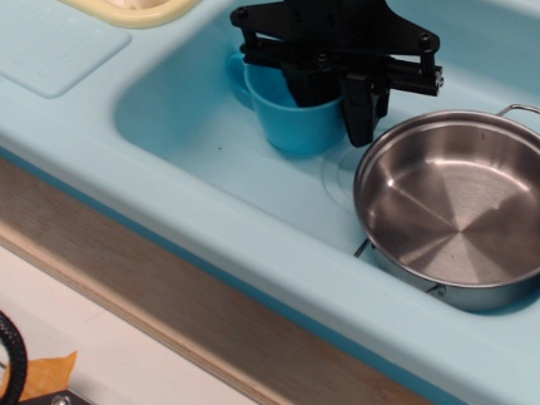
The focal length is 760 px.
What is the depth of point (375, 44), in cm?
33.3
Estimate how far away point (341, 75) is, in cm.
35.9
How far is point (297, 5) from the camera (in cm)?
32.8
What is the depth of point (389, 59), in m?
0.35
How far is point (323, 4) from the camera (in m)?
0.32
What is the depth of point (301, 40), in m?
0.34
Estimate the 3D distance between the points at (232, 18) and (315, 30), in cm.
4.9
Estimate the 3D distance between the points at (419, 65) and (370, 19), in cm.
3.1
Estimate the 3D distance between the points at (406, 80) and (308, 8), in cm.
5.6
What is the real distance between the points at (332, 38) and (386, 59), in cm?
3.1
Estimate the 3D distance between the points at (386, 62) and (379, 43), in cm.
2.0
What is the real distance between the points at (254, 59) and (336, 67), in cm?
4.6
